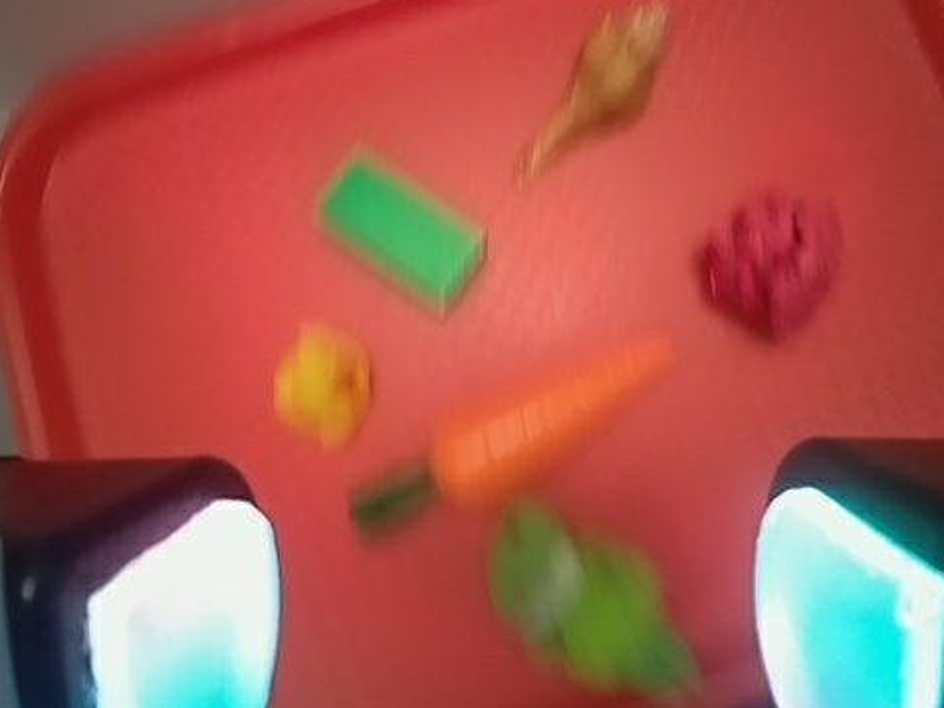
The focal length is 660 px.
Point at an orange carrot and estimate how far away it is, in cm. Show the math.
Position in the image: (496, 445)
Edge pixels: (351, 507), (631, 396)
Apparent size = √((631 - 351)² + (507 - 396)²) = 301 px
Actual size ≈ 11.4 cm
Distance = focal length · actual size / apparent size = 660 · 11.4 / 301 = 25.0 cm
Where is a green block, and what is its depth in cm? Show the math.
Position in the image: (407, 235)
Edge pixels: (331, 185), (470, 277)
Apparent size = √((470 - 331)² + (277 - 185)²) = 167 px
Actual size ≈ 6.6 cm
Distance = focal length · actual size / apparent size = 660 · 6.6 / 167 = 26.1 cm
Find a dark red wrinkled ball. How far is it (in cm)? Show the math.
Position in the image: (770, 266)
Edge pixels: (728, 226), (827, 292)
Apparent size = √((827 - 728)² + (292 - 226)²) = 119 px
Actual size ≈ 4.5 cm
Distance = focal length · actual size / apparent size = 660 · 4.5 / 119 = 25.0 cm
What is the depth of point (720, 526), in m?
0.245
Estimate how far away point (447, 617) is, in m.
0.241
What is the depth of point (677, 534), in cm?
24.4
